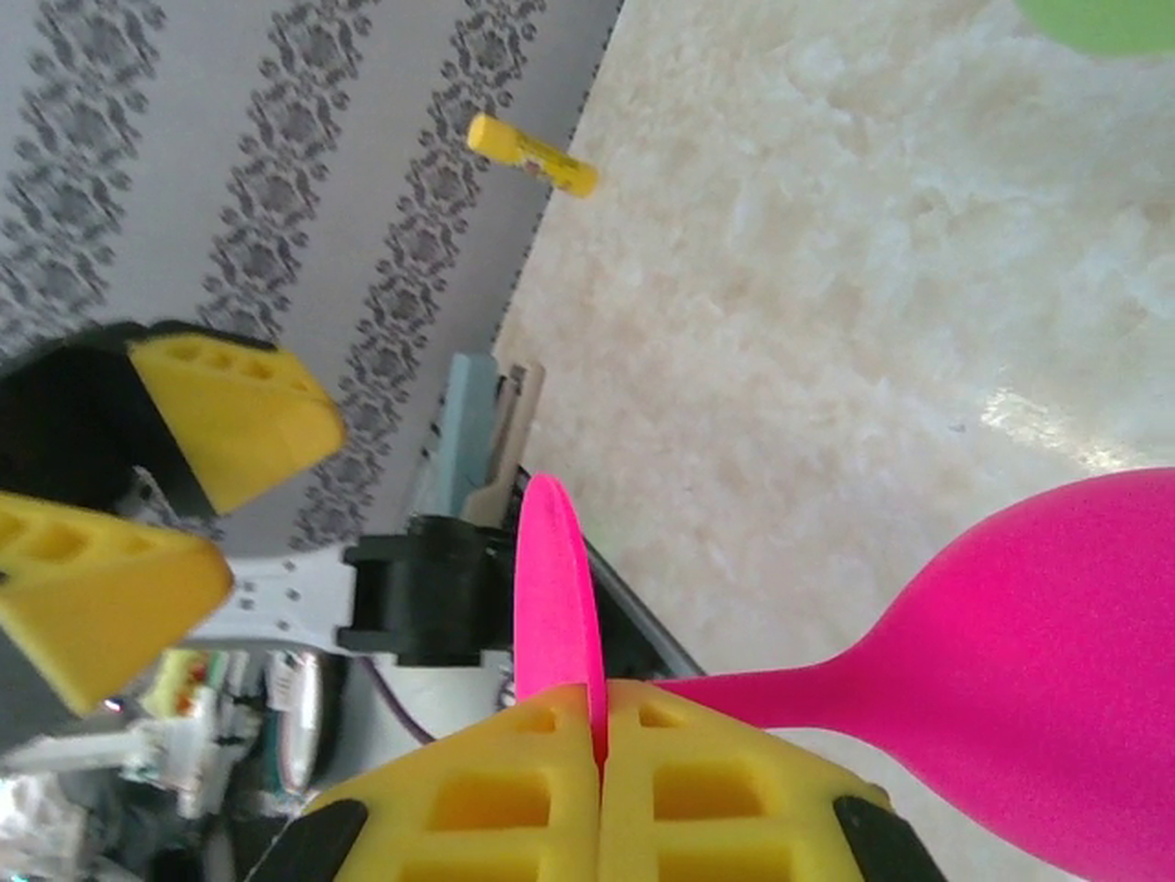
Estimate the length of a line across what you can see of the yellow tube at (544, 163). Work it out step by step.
Physical span ≈ 10.8 cm
Edges: (471, 127), (594, 189)
Span in the image = √((594 - 471)² + (189 - 127)²) = 138 px
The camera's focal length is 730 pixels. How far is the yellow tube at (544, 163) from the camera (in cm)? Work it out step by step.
Depth = focal length × physical span / span in the image = 730 × 10.8 / 138 = 57.1 cm
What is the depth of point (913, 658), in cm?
11.8
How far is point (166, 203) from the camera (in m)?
0.567
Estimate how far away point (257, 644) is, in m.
0.433
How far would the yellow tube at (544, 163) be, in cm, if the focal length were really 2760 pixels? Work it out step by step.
Depth = focal length × physical span / span in the image = 2760 × 10.8 / 138 = 216.0 cm
